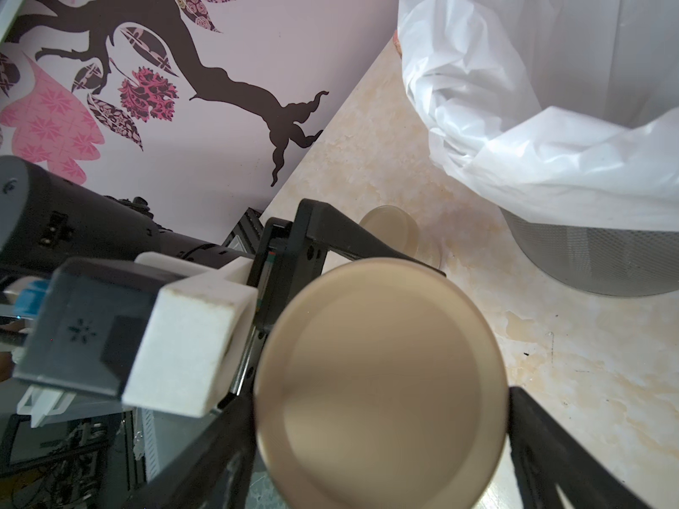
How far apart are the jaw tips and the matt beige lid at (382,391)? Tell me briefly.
From the fingertips, the distance to the matt beige lid at (382,391) comes to 0.9 centimeters.
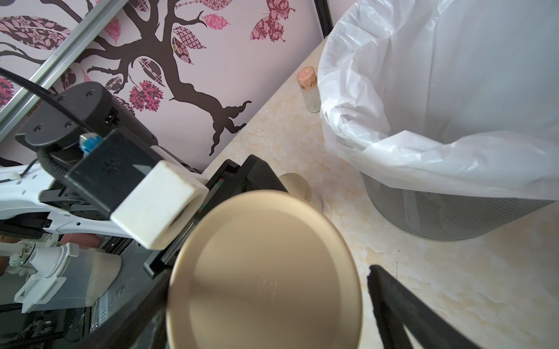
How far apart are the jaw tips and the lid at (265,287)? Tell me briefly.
From the fingertips, the distance to the lid at (265,287) comes to 1.3 centimeters.
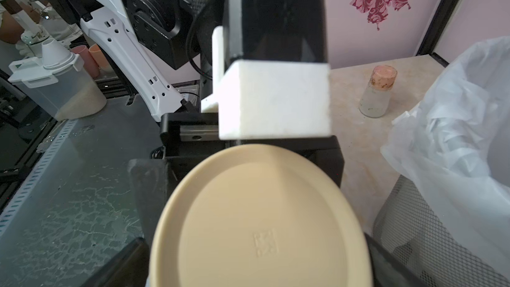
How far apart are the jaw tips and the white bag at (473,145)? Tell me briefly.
From the fingertips, the distance to the white bag at (473,145) comes to 17.0 centimeters.
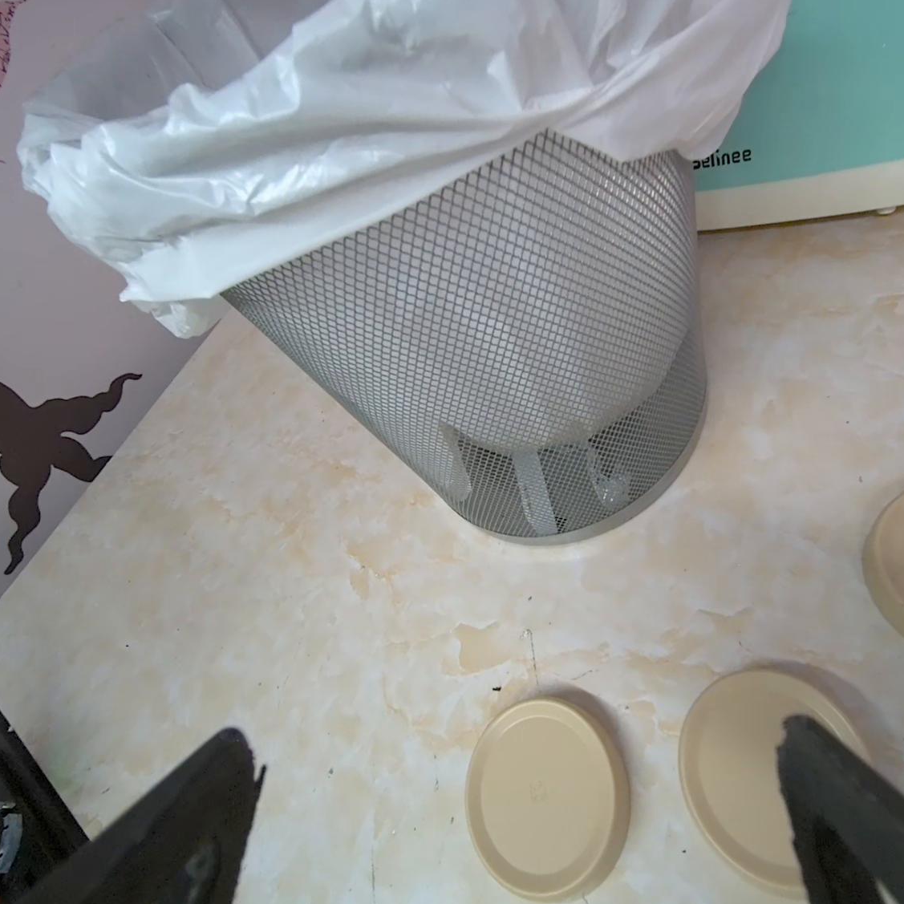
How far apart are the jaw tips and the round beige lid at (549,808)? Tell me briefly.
From the fingertips, the distance to the round beige lid at (549,808) comes to 22.1 centimeters.
